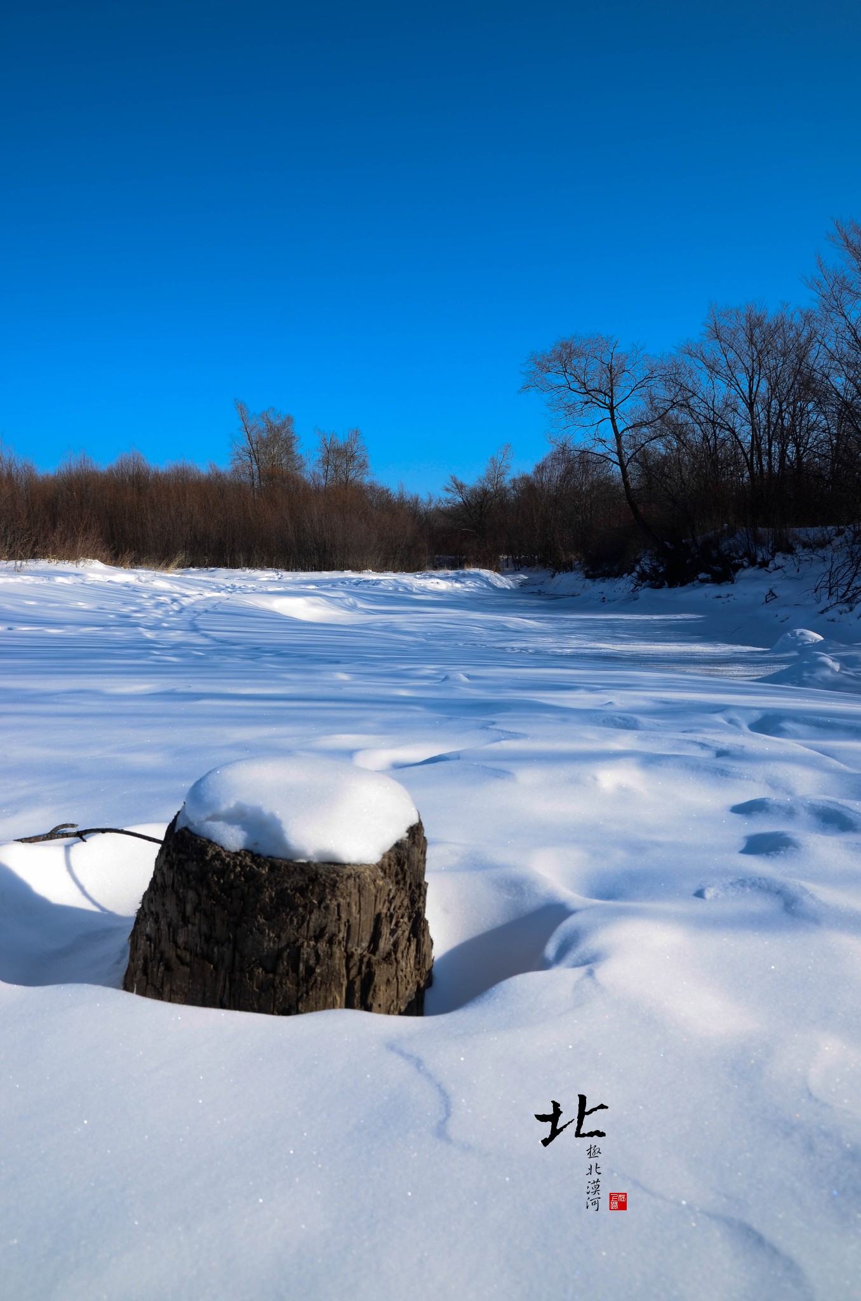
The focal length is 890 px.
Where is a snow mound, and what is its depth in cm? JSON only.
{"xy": [300, 809], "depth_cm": 117.1}
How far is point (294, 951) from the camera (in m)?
1.15
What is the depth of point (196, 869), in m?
1.16
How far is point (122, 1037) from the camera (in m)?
1.00
